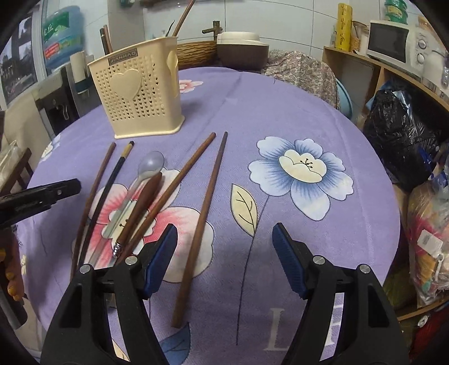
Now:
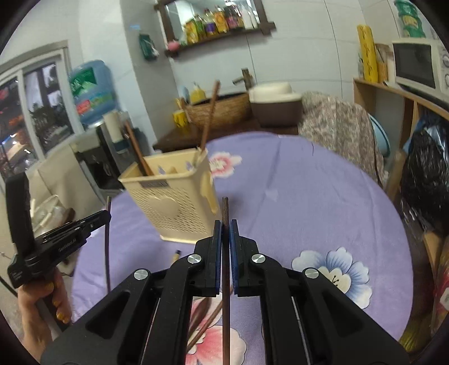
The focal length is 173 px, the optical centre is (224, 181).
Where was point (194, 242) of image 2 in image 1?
[148, 133]
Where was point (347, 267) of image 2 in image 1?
[318, 154]
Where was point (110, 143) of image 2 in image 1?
[73, 83]
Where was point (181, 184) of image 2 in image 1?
[149, 50]
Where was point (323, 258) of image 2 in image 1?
[290, 144]
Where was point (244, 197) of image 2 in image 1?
[203, 102]
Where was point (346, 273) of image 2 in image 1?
[318, 158]
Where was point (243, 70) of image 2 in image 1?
[214, 22]
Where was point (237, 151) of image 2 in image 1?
[198, 78]
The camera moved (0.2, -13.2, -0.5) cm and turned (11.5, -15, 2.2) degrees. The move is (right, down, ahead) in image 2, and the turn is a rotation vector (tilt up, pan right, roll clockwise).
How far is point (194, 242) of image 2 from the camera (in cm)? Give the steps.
In image 1: (148, 133)
Lens distortion: too large to triangulate
Depth by eye ≈ 30.2 cm
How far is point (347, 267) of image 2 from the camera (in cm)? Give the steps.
In image 1: (318, 154)
Lens distortion: too large to triangulate
Depth by eye ≈ 18.6 cm
